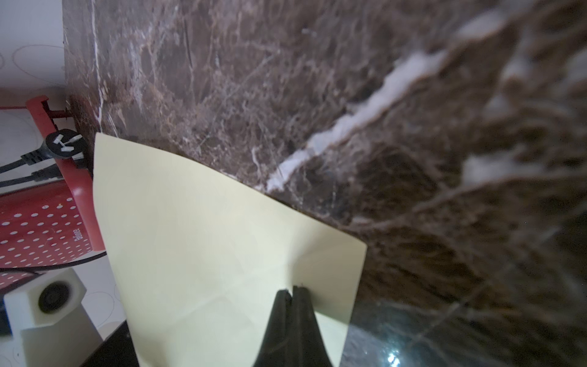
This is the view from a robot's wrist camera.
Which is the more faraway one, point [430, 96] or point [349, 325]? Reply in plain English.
Comparing how far point [430, 96] and point [349, 325] are from the camera, the farther is point [349, 325].
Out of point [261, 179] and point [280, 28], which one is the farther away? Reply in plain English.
Of point [261, 179] and point [280, 28], the more distant from the viewpoint is point [261, 179].
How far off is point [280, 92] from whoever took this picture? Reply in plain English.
The distance from the camera to point [280, 92] is 6.8cm.
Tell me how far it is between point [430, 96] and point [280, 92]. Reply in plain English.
As the crow flies, point [430, 96] to point [280, 92] is 4.2cm.
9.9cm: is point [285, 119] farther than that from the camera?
No.
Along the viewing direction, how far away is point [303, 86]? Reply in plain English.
The distance from the camera to point [303, 86] is 6.2cm.
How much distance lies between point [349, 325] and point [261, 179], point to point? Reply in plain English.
Measured point to point, point [349, 325] and point [261, 179] are 6.6cm apart.
